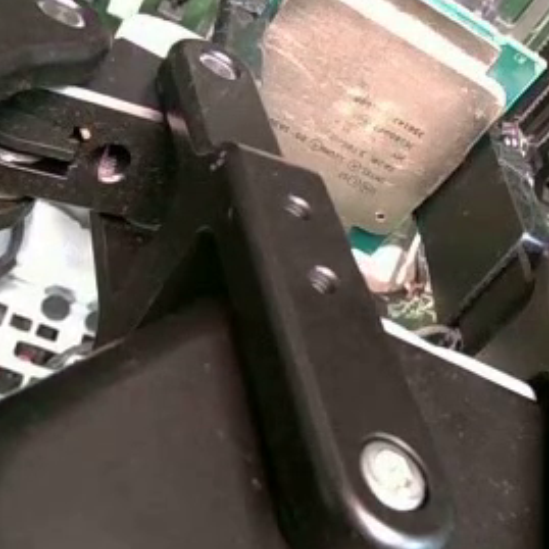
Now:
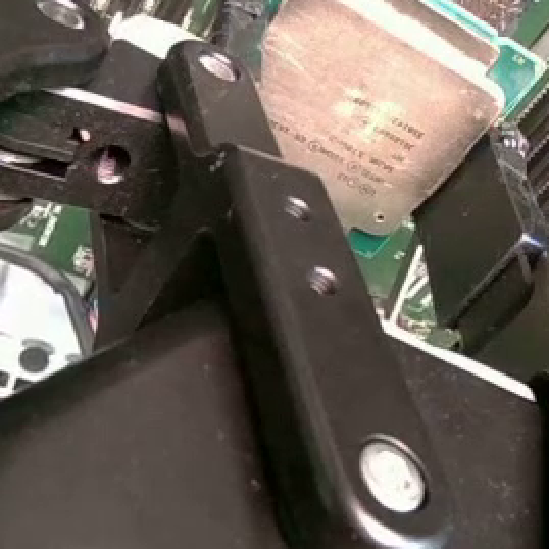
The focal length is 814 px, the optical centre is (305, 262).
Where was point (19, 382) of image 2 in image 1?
[40, 330]
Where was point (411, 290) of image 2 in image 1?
hidden
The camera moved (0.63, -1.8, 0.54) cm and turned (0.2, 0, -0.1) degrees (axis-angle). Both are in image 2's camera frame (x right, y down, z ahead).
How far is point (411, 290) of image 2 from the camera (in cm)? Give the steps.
Same point in image 1: hidden, so can't triangulate
Depth by eye ≈ 24.8 cm
